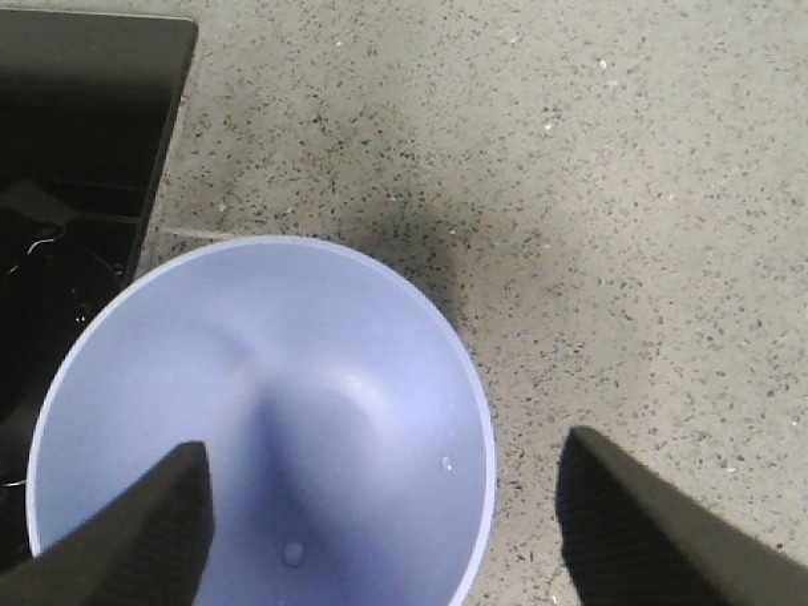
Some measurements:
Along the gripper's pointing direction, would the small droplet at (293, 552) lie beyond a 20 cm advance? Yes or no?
No.
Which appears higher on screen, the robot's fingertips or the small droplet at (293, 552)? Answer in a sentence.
The robot's fingertips are higher in the picture.
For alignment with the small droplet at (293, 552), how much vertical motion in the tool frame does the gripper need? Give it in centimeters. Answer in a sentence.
Go 10.4 cm down.
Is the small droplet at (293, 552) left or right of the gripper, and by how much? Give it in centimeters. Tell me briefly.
From here, 3.5 cm to the left.
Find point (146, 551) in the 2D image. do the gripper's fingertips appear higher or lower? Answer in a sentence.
The gripper's fingertips are higher in the 2D image.
